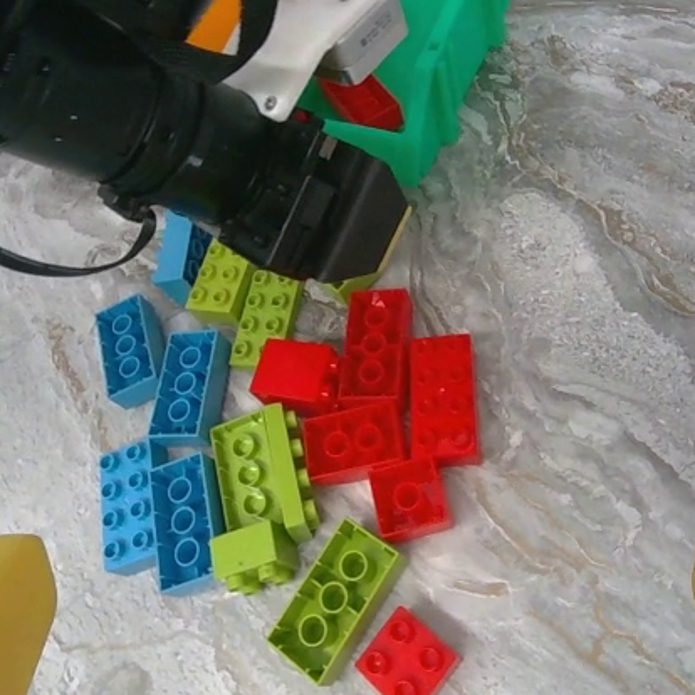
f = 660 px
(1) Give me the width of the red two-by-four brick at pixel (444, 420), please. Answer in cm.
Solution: 3.2
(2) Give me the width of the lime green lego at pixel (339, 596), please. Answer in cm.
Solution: 3.5
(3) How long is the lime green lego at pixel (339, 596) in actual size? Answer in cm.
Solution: 6.4
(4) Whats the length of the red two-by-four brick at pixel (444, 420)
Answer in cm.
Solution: 6.5
